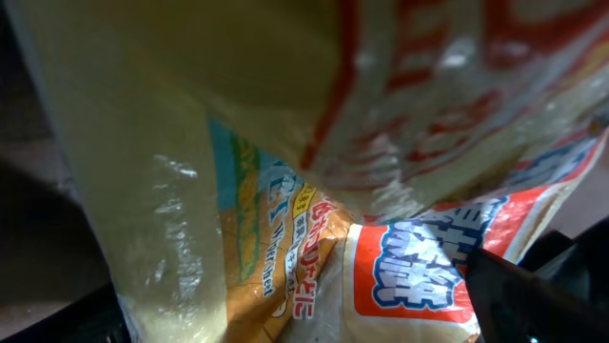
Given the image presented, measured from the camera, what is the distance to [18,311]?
0.267 ft

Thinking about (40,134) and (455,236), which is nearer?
(40,134)

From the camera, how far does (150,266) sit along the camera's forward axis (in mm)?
65

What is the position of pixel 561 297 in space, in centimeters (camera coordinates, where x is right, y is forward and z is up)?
(5.6, 6.6, -2.7)

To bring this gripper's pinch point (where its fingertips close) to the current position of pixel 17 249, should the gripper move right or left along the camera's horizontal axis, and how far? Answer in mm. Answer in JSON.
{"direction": "left", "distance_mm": 68}

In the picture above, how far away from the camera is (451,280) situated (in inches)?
3.76

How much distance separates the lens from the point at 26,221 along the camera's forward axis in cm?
7.1

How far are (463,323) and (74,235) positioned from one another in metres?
0.113

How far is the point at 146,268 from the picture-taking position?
6.5 centimetres

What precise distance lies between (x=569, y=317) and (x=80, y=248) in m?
0.114

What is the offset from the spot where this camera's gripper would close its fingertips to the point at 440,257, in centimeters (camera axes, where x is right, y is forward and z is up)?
(4.3, 0.1, 0.8)

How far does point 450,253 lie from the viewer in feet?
0.312

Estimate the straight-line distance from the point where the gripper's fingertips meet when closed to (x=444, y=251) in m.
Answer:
0.046

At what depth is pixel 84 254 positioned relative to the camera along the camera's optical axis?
83 mm

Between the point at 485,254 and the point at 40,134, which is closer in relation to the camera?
the point at 40,134

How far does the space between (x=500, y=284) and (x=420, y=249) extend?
0.082 feet

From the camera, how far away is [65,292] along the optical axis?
0.085m

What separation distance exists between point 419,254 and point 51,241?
0.103 metres

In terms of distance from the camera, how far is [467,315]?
0.092 metres

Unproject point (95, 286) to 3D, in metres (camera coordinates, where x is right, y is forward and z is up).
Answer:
(-0.060, 0.089, -0.034)

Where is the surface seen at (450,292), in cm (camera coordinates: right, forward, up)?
(4.6, 9.5, -3.8)

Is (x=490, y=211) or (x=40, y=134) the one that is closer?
(x=40, y=134)
